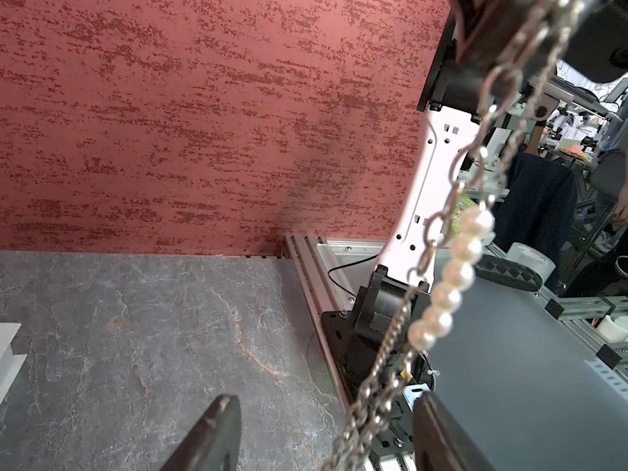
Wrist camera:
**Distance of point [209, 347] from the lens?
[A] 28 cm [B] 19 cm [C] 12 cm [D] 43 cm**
D

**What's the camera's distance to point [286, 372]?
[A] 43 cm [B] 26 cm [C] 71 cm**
A

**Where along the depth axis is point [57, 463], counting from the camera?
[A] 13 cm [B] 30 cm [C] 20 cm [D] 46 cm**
B

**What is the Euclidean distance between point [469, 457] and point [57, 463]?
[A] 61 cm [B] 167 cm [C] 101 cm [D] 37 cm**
D

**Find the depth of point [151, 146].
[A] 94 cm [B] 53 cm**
B

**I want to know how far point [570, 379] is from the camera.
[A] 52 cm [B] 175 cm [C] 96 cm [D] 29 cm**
A

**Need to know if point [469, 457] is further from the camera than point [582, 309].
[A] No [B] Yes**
A

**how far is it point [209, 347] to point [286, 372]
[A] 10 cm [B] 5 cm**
A

